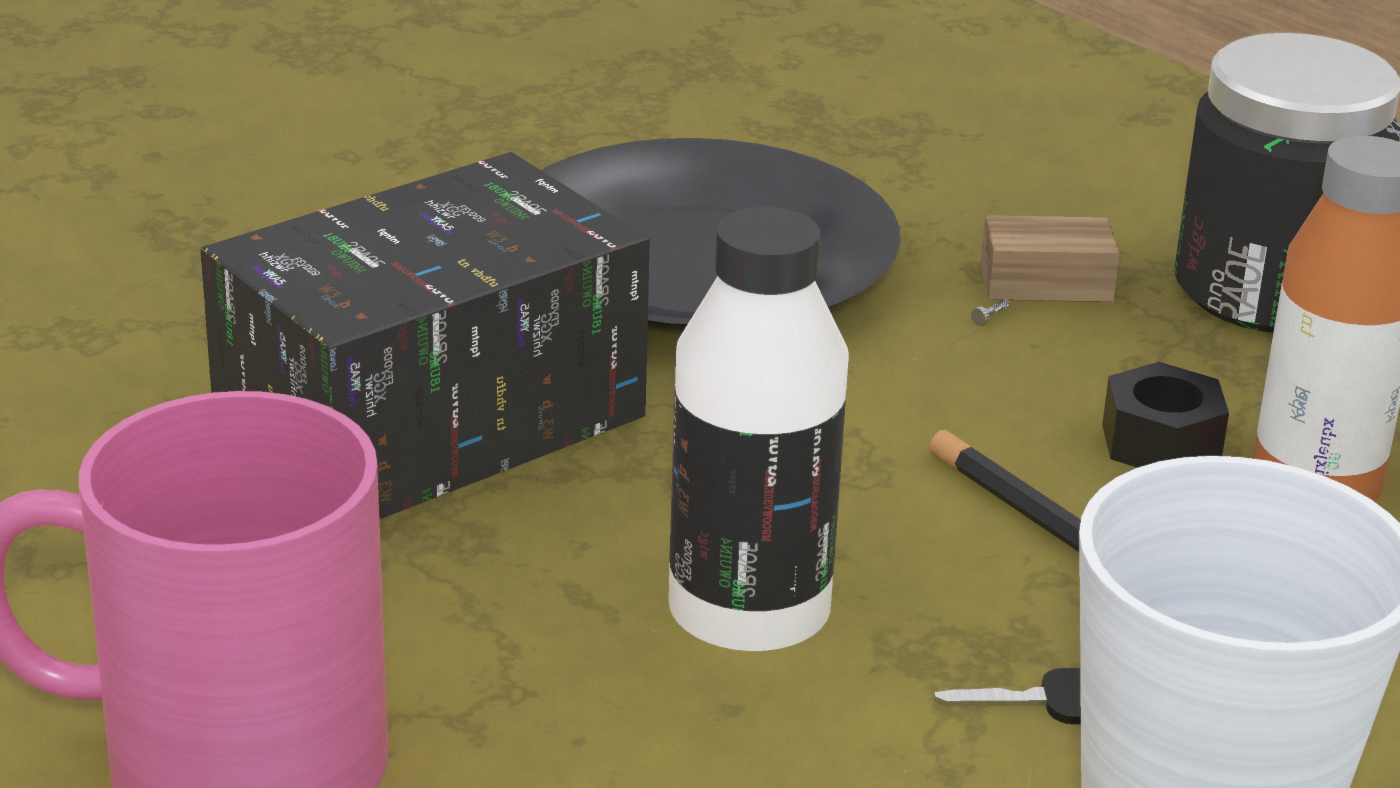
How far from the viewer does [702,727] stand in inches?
30.29

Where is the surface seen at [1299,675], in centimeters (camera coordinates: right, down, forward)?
(14.4, 6.7, 62.6)

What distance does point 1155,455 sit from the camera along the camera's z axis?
89.2 cm

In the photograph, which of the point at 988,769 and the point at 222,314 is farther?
the point at 222,314

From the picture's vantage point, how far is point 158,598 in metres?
0.676

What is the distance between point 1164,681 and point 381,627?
220 mm

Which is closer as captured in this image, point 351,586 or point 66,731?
point 351,586

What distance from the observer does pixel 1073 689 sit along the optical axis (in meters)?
0.786

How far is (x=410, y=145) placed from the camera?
109.5 cm

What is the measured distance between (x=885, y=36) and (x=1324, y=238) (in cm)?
40.5

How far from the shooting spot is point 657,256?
3.313 feet

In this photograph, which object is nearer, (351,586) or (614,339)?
(351,586)

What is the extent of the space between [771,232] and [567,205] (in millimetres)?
158

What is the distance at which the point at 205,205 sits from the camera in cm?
104.3

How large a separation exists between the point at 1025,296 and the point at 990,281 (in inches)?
0.60

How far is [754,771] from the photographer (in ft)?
2.470

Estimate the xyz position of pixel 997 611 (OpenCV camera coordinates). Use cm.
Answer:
(9.4, 6.9, 82.4)
